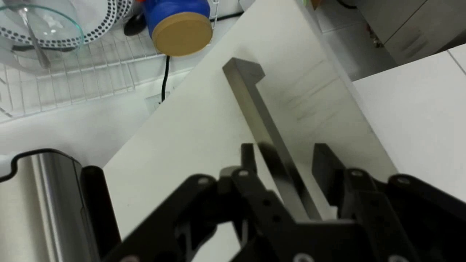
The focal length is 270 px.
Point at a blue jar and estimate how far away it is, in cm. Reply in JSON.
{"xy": [177, 17], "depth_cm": 62.7}
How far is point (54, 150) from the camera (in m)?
0.536
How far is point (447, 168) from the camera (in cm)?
47.0
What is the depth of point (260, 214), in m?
0.091
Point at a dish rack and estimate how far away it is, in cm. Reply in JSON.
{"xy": [94, 75], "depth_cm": 77.8}
